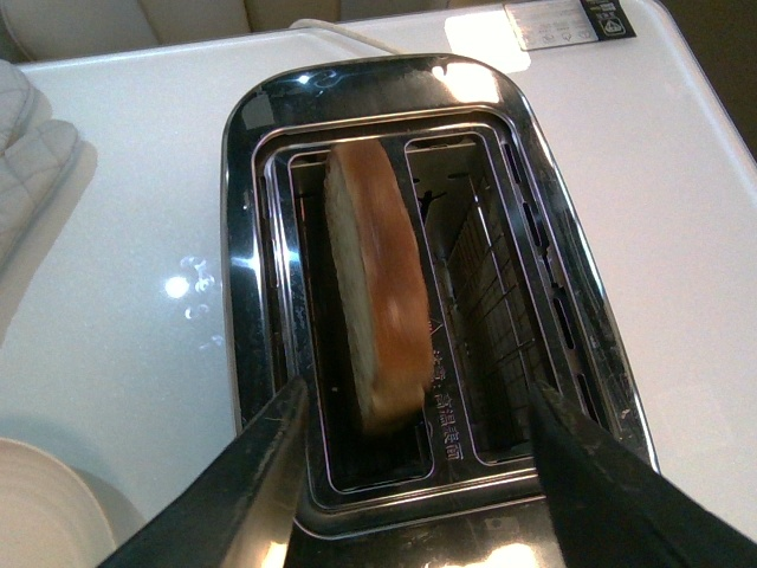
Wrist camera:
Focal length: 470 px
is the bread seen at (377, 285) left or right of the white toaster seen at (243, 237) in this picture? right
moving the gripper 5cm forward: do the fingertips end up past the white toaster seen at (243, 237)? no
